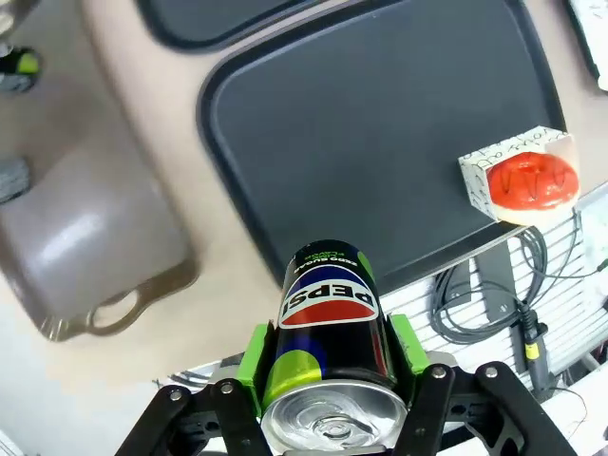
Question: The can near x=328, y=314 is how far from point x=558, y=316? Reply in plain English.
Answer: About 687 mm.

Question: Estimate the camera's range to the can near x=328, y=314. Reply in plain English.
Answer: 127 mm.

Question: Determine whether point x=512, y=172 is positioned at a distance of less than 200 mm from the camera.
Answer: nope

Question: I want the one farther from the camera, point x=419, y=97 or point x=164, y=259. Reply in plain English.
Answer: I think point x=164, y=259.

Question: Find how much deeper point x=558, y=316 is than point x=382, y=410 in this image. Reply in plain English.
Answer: Estimated 471 mm.

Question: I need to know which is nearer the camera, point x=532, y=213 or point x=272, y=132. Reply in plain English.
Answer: Point x=532, y=213 is nearer.

